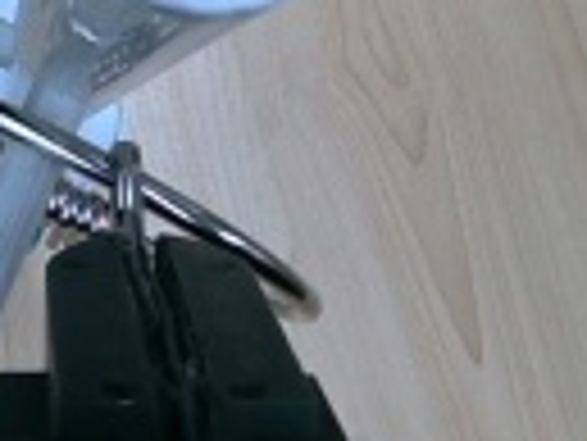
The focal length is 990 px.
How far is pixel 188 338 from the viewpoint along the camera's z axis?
91 millimetres

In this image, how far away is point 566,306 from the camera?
1.212 ft

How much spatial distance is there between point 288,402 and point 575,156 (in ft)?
0.996

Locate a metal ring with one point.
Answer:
(79, 156)

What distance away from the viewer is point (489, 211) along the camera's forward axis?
35.9cm

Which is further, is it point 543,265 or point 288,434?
point 543,265

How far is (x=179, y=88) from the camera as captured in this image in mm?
324

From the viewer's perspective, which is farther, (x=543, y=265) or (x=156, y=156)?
(x=543, y=265)

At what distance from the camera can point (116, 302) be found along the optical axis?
95 mm

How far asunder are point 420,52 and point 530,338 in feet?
0.345

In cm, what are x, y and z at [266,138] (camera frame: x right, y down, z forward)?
(-1.1, -2.7, 33.4)

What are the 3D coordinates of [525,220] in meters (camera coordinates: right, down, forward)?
(0.075, 0.000, 0.363)

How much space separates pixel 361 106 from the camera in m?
0.344

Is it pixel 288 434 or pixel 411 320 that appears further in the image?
pixel 411 320

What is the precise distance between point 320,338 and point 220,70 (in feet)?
0.313

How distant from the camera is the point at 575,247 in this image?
0.369 m

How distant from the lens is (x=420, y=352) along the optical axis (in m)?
0.354

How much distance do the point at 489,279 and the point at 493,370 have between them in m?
0.031
